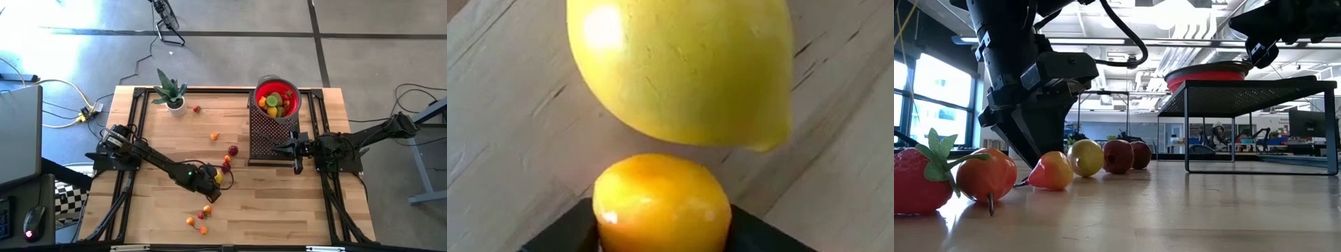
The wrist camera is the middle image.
Query: Q: lateral offset of the lemon at <678, 29> from the end effector's fingertips.
Result: 0.2 centimeters right, approximately.
Query: Determine whether the small orange fruit at <661, 214> is within 4.5 centimeters of the end-effector fingertips.
Result: Yes.
Query: How far up or down in the gripper frame must the TCP shift to be aligned with the lemon at <678, 29>?
Result: The lemon at <678, 29> is 5.1 centimeters up.
